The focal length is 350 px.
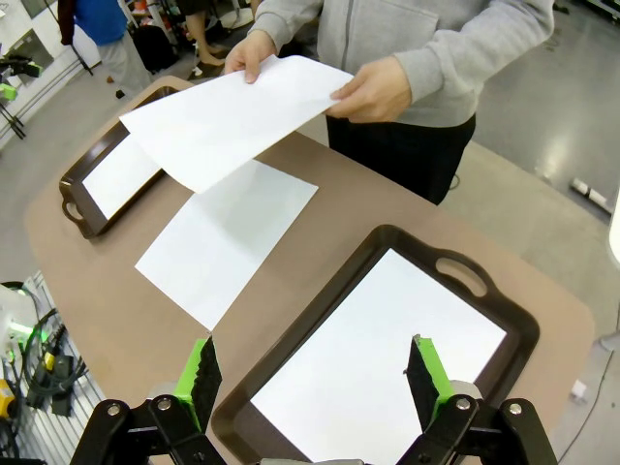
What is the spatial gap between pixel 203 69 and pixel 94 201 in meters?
2.042

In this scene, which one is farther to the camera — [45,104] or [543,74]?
[45,104]

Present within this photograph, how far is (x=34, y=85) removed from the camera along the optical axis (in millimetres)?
2661

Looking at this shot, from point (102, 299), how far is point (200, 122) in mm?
380

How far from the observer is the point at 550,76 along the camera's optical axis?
189.2 cm

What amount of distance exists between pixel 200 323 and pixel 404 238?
1.096 feet

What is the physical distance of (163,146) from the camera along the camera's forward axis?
15.57 inches

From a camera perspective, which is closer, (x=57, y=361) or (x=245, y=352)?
(x=245, y=352)

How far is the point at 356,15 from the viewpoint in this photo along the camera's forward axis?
494 millimetres

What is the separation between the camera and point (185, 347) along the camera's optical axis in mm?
496

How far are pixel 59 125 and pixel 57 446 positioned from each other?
3.080 m

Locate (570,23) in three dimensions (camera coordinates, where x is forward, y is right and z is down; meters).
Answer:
(2.273, 2.558, -2.181)

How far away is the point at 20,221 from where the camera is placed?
2.029 meters

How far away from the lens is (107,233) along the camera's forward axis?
630mm

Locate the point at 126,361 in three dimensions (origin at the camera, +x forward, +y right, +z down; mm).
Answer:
(497, -308, 196)

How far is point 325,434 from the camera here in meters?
0.405

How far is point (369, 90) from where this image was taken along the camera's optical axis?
1.349ft

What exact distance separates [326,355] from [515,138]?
1.806 metres

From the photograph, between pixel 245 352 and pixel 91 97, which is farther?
pixel 91 97

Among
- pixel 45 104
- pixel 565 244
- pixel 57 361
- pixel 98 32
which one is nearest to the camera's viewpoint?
pixel 57 361

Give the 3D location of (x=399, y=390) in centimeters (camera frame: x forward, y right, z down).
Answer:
(41.6, 11.2, 19.2)

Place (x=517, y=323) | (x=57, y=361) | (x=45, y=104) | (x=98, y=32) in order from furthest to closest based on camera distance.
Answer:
(x=45, y=104) > (x=98, y=32) > (x=57, y=361) > (x=517, y=323)

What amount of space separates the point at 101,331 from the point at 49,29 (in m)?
3.947
